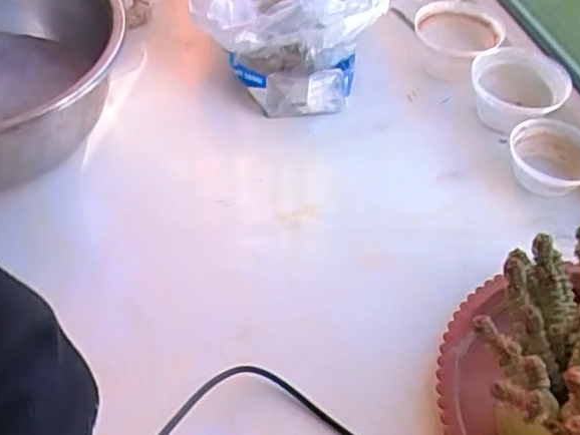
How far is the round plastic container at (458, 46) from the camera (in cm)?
72.1
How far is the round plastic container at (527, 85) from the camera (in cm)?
67.1
